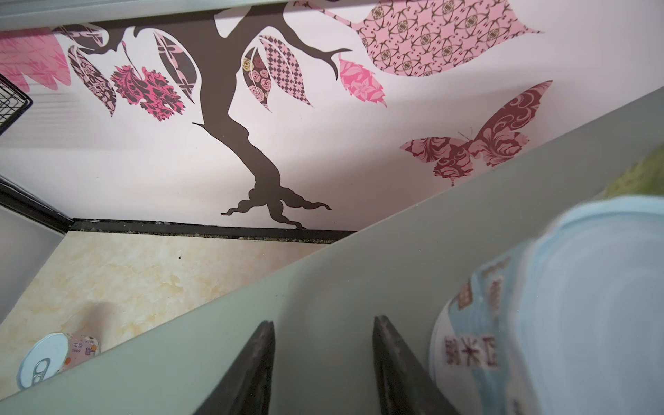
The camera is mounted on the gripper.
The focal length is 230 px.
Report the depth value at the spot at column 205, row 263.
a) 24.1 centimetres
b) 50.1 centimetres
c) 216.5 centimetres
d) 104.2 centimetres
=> b) 50.1 centimetres
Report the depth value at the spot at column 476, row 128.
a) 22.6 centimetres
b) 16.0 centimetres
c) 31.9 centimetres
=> c) 31.9 centimetres
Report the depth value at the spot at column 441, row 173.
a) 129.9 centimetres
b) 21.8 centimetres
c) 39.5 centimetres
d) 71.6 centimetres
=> c) 39.5 centimetres
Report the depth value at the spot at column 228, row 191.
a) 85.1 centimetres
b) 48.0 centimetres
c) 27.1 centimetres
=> b) 48.0 centimetres
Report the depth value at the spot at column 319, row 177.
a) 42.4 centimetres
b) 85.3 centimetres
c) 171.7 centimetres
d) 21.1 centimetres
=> a) 42.4 centimetres
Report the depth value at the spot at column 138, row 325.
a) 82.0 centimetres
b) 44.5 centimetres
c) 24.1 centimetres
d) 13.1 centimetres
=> b) 44.5 centimetres
